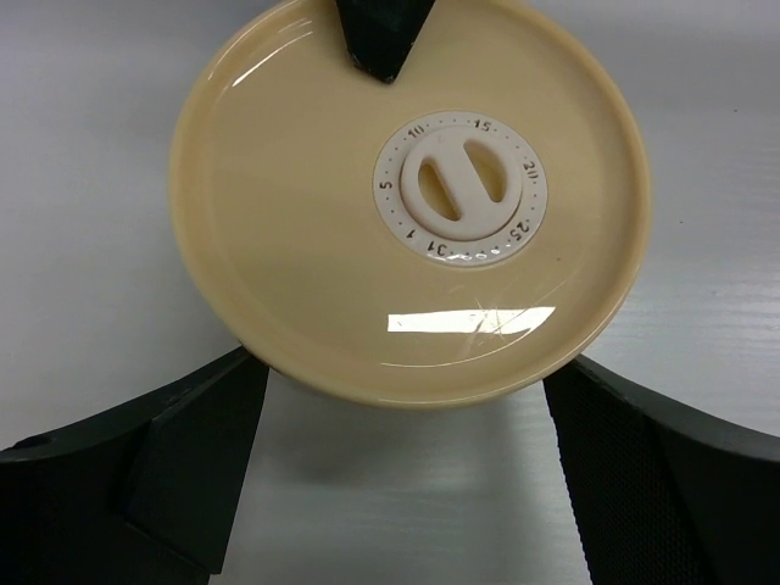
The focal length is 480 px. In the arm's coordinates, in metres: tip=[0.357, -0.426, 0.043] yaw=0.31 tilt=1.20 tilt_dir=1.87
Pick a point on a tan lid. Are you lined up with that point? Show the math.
Tan lid: pixel (453, 316)
Where the gripper would land if lowered straight down: (399, 354)
Gap right in the image ≈ 0.011 m
Gap up in the image ≈ 0.000 m
Image right, in the arm's axes = (cos(yaw), sin(yaw)) = (cos(0.31), sin(0.31)) = (0.952, 0.305)
Image up, in the arm's axes = (-sin(yaw), cos(yaw)) = (-0.305, 0.952)
Move = gap right · image right + gap up · image up = 0.011 · (0.952, 0.305) + 0.000 · (-0.305, 0.952) = (0.010, 0.003) m
Target = tip + move = (0.357, -0.426) + (0.010, 0.003) = (0.367, -0.423) m
Distance to move = √(0.010² + 0.003²) = 0.010 m
Lined up (within 0.02 m)? 0.010 < 0.02, so yes
